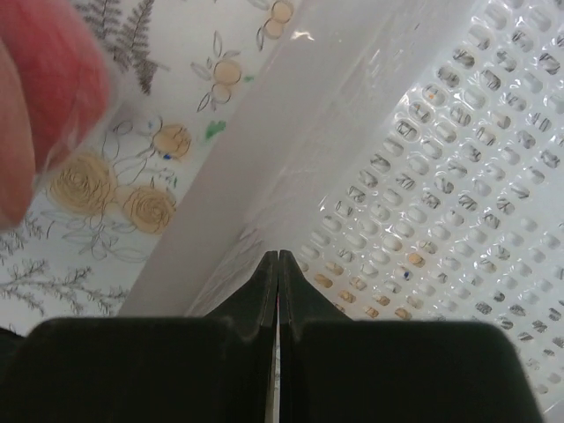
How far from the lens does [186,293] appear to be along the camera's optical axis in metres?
0.20

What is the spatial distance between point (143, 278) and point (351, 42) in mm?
165

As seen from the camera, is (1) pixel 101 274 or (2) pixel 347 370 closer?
(2) pixel 347 370

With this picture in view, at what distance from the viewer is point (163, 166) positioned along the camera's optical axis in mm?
179

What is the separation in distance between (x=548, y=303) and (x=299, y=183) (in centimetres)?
14.9

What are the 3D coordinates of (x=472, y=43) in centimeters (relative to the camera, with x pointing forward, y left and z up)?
(15.3, -8.5, 7.7)

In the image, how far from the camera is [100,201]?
187 mm

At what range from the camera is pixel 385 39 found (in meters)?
0.15

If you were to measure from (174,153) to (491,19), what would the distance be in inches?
6.25

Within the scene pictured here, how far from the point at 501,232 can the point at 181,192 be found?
16.7 centimetres

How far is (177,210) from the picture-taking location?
18.5 centimetres

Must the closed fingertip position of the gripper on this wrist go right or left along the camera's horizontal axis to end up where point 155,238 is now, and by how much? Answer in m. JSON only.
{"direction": "left", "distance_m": 0.069}

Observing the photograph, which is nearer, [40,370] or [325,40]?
[40,370]

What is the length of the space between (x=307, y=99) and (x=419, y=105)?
0.173 ft

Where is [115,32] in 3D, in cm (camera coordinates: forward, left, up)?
(16.2, 7.9, 8.6)

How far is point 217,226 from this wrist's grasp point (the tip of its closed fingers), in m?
0.05

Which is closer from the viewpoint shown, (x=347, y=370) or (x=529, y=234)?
(x=347, y=370)

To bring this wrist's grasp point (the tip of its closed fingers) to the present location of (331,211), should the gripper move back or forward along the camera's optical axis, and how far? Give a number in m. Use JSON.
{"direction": "forward", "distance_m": 0.030}

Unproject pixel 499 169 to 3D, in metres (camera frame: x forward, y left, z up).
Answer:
(0.167, -0.106, 0.022)

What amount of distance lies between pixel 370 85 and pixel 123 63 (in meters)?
0.12

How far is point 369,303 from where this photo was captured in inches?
7.56

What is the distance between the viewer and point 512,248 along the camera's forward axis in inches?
6.99

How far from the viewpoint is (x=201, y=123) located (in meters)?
0.17

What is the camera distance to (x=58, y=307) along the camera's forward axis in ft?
0.68

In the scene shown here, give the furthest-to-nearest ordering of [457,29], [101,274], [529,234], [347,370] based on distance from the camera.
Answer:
[101,274]
[529,234]
[457,29]
[347,370]

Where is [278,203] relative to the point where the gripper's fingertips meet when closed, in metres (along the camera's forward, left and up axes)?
(0.031, 0.000, 0.026)

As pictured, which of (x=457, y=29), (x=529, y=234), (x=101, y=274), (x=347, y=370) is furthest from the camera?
(x=101, y=274)
